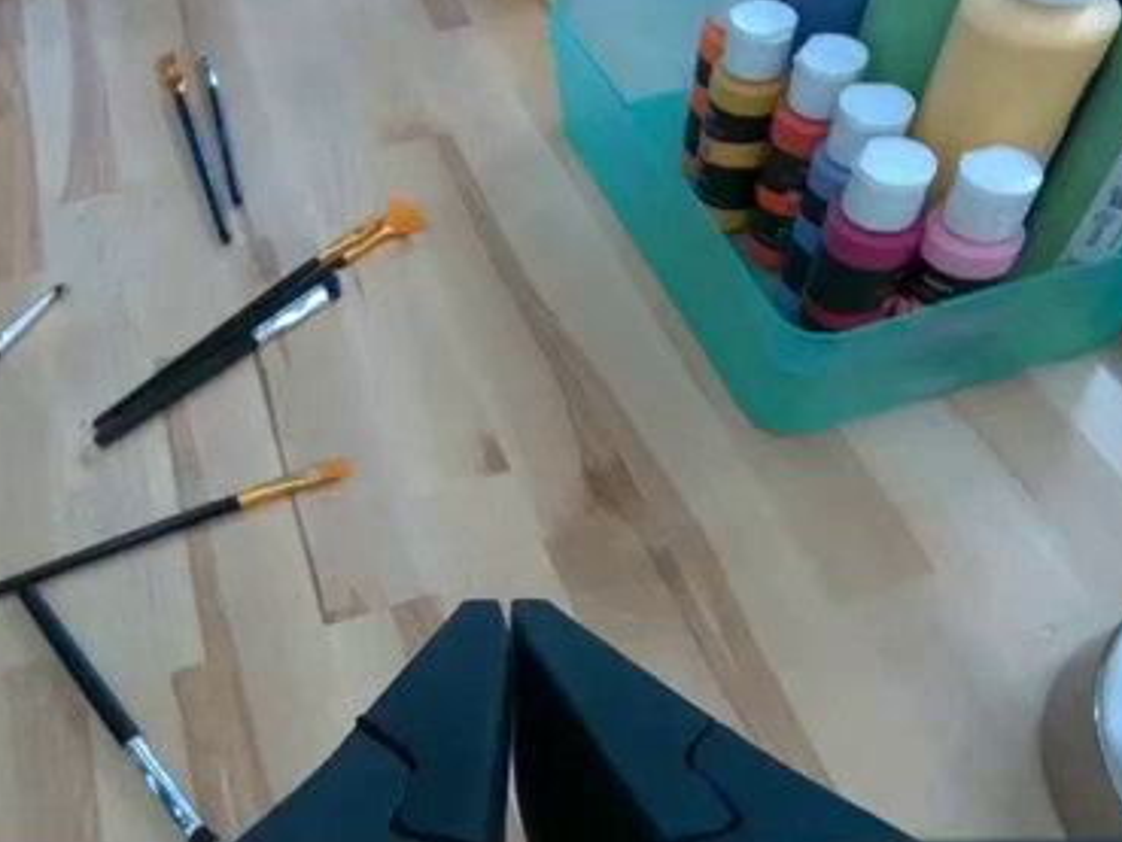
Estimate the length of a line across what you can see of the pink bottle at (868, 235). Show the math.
Real span ~ 3.4 cm
Edges: (824, 222), (917, 251)
Span in the image = sqrt((917 - 824)**2 + (251 - 222)**2) = 97 px
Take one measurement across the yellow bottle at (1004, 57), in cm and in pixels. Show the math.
Real span ~ 4.8 cm
Edges: (951, 31), (1081, 96)
Span in the image = sqrt((1081 - 951)**2 + (96 - 31)**2) = 145 px
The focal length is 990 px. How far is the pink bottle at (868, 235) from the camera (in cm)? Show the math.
Distance = focal length * real span / span in the image = 990 * 3.4 / 97 = 34.7 cm
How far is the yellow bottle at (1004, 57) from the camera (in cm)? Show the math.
Distance = focal length * real span / span in the image = 990 * 4.8 / 145 = 32.8 cm
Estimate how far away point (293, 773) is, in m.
0.326
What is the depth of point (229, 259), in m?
0.476
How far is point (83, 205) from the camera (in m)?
0.508
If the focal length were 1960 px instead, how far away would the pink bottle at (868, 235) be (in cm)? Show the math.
Distance = focal length * real span / span in the image = 1960 * 3.4 / 97 = 68.7 cm
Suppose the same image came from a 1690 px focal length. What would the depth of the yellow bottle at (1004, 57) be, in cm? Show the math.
Distance = focal length * real span / span in the image = 1690 * 4.8 / 145 = 55.9 cm
